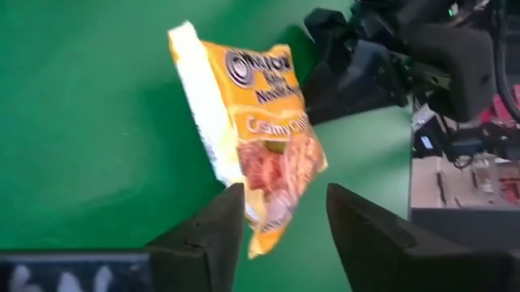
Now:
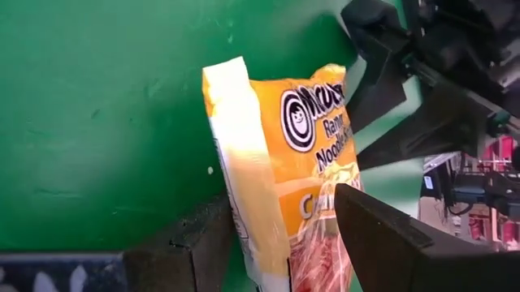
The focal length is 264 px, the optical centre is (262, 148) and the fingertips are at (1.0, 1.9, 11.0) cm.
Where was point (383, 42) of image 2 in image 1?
[328, 30]
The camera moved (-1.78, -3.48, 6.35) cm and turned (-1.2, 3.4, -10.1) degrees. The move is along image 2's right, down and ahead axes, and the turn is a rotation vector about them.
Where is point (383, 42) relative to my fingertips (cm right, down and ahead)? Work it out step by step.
Same point in image 1: (328, 30)
Lens distortion: small
Corrected for the turn = (328, 30) rotated by (1.2, -3.4, 10.1) degrees = (332, 37)
Parallax in x = 332 - 383 = -51 px
Pixels from centre = 332 - 262 = 70 px
Depth = (focal length × move right - pixels from centre × move ahead) / parallax = (264 × (-1.78) - 70 × 6.35) / (-51) = (-469.92 - 444.5) / (-51) = -914.42 / (-51) = 17.9 cm
Right of the camera = (x - centre x) × depth / focal length = (383 - 262) × 17.9 / 264 = 8.2 cm
Down from the camera = (y - centre y) × depth / focal length = (42 - 148) × 17.9 / 264 = -7.2 cm
Offset = (right, down, depth) - fingertips = (8.2, -7.2, 17.9) - (1.0, 1.9, 11.0) = (7.2, -9.1, 6.9) cm
Would closing now pinch that exact spot? no
